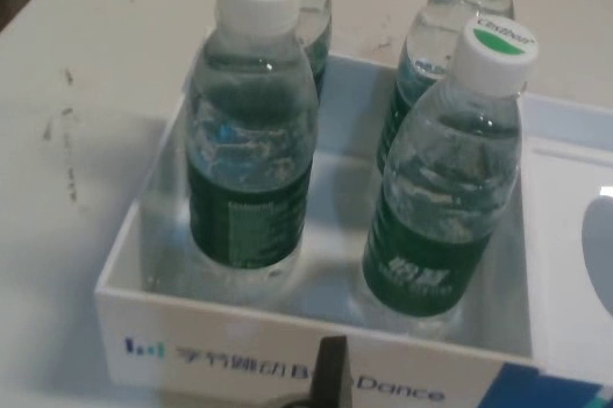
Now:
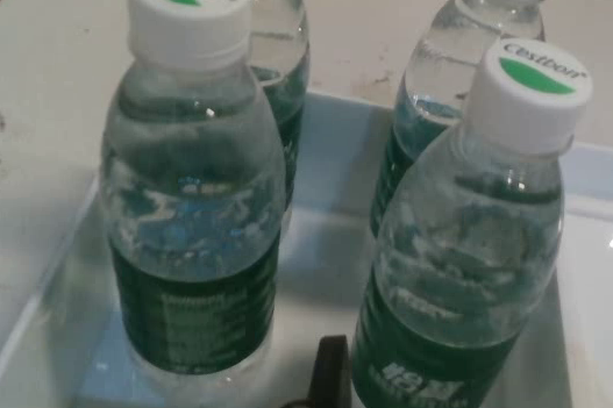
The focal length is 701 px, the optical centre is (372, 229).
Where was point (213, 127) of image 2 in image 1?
[271, 78]
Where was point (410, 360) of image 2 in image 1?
[409, 254]
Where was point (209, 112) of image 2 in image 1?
[269, 66]
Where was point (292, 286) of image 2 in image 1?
[316, 212]
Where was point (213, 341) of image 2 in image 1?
[262, 242]
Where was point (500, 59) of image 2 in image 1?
[474, 30]
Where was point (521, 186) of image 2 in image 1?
[490, 123]
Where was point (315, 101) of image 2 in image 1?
[335, 62]
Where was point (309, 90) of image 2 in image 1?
[330, 53]
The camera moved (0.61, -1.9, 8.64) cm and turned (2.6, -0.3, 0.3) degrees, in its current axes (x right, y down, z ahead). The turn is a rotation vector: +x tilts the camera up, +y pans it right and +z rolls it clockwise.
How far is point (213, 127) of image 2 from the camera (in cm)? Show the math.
Match in image 1: (271, 78)
Lens distortion: small
With the camera's turn undone = (271, 78) rotated by (-2.6, 0.3, -0.3) degrees = (275, 112)
Shift in x = 275 - 213 = 62 px
Pixels from centre = 275 - 372 = -97 px
Depth = (focal length * move right - pixels from centre * move ahead) / shift = (701 * 0.61 - (-97) * 8.64) / 62 = (427.61 - (-838.08)) / 62 = 1265.69 / 62 = 20.4 cm
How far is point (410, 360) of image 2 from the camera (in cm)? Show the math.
Match in image 1: (409, 254)
Lens distortion: small
With the camera's turn undone = (409, 254) rotated by (-2.6, 0.3, -0.3) degrees = (413, 286)
Shift in y = 286 - 360 = -74 px
Pixels from centre = 286 - 229 = 57 px
Depth = (focal length * move down - pixels from centre * move ahead) / shift = (701 * (-1.9) - 57 * 8.64) / (-74) = (-1331.9 - 492.48) / (-74) = -1824.38 / (-74) = 24.7 cm
